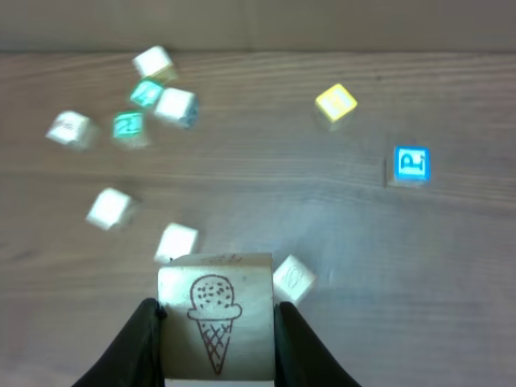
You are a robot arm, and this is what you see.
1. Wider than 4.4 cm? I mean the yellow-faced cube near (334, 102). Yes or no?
no
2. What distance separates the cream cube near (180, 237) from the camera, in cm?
From the lens, the cream cube near (180, 237) is about 33.5 cm away.
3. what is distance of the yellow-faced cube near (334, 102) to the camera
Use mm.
The distance between the lens and the yellow-faced cube near (334, 102) is 336 mm.
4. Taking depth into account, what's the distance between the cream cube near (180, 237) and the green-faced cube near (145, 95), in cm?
Going straight from the cream cube near (180, 237) to the green-faced cube near (145, 95) covers 15.8 cm.
